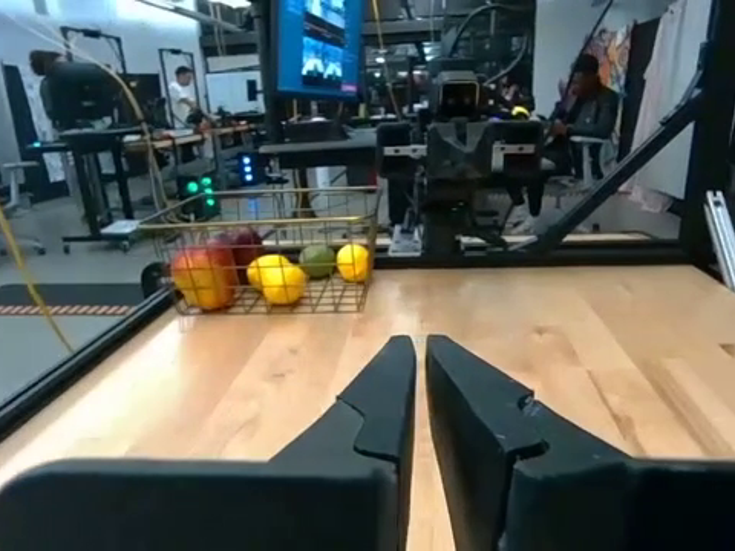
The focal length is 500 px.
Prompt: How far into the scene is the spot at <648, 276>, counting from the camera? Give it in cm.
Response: 68 centimetres from the camera.

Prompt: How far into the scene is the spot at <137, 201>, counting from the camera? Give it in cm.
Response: 517 centimetres from the camera.

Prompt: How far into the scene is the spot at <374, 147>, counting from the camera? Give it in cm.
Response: 140 centimetres from the camera.

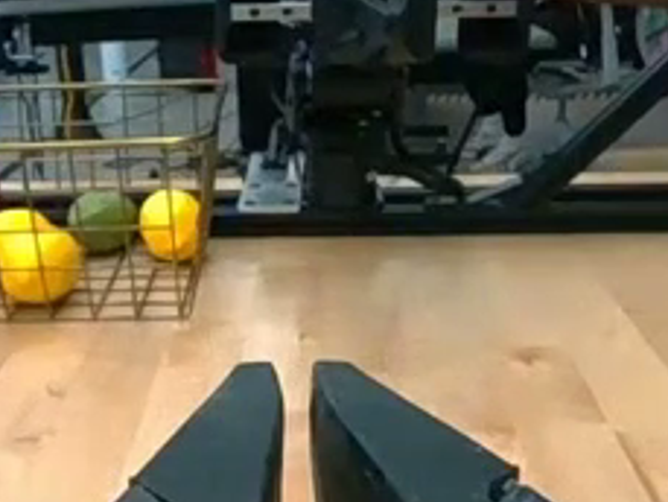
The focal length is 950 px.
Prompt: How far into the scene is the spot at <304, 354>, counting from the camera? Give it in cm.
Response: 56 centimetres from the camera.

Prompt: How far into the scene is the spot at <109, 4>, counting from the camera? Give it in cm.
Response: 137 centimetres from the camera.

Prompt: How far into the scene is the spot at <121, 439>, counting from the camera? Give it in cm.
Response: 46 centimetres from the camera.

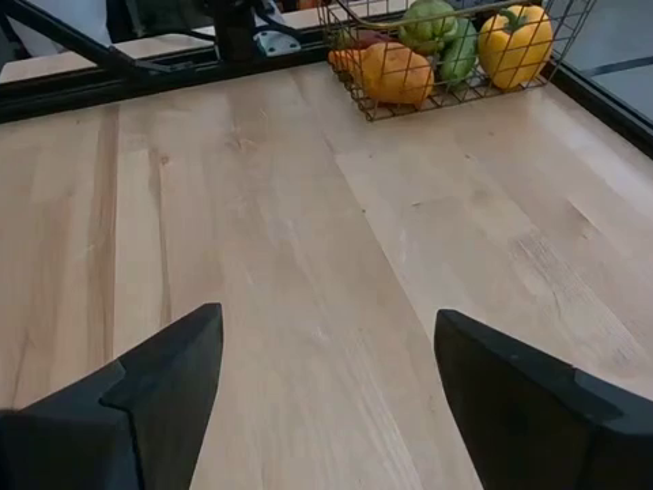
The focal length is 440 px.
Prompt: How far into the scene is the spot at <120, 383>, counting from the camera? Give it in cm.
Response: 6 centimetres from the camera.

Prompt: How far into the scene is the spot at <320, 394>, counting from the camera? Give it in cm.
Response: 31 centimetres from the camera.

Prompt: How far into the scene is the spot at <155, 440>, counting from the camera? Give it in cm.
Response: 6 centimetres from the camera.

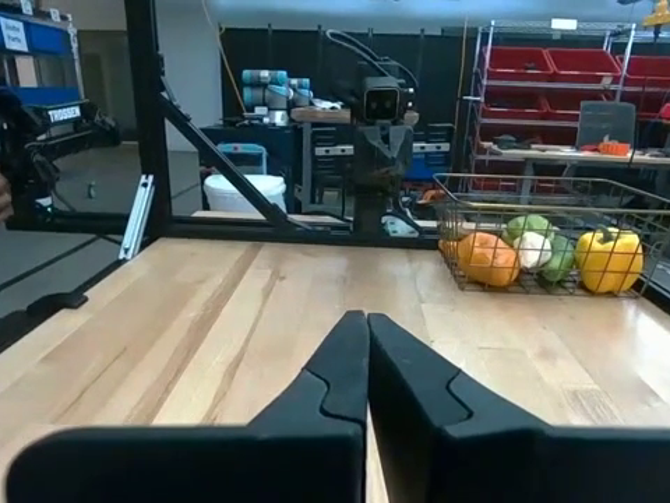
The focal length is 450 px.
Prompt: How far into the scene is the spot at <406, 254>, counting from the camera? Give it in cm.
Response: 73 centimetres from the camera.

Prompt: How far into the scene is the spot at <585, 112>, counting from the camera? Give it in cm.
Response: 343 centimetres from the camera.

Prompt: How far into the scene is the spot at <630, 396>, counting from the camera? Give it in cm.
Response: 40 centimetres from the camera.

